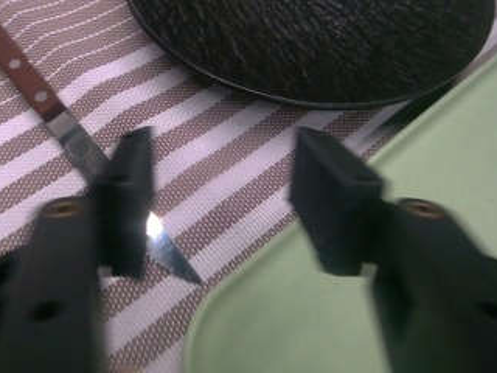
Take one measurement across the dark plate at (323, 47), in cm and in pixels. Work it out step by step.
True size ~ 14.8 cm
Edges: (171, 54), (477, 54)
Apparent size = 477 - 171 = 306 px
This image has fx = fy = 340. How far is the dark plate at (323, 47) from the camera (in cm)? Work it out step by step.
Depth = focal length * true size / apparent size = 340 * 14.8 / 306 = 16.4 cm
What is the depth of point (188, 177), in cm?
15.9
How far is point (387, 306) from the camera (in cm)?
7.2
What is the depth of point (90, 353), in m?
0.05
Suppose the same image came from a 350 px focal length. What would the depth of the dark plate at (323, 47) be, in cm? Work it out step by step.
Depth = focal length * true size / apparent size = 350 * 14.8 / 306 = 16.9 cm
